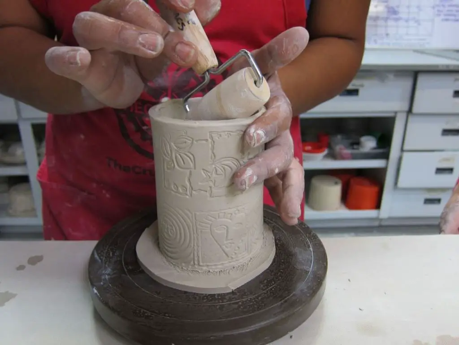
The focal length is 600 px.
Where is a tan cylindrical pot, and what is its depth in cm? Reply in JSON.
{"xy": [206, 202], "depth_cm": 50.7}
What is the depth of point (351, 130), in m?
1.43
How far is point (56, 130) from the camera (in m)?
0.69
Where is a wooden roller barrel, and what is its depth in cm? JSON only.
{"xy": [232, 98], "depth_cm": 49.3}
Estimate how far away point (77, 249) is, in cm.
60.6
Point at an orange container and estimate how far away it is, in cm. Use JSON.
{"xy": [362, 194], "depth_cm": 132.9}
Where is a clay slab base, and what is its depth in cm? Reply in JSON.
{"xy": [195, 279], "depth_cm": 51.3}
